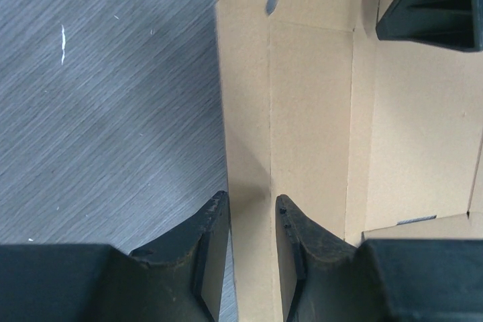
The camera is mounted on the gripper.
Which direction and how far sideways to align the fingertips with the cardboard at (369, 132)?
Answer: 4.3 inches right
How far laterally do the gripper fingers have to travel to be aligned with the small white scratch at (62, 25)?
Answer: 5.2 inches left
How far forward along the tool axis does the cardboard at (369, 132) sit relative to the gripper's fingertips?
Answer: 4.4 inches
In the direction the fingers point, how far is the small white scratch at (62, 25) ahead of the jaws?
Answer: 4.7 inches
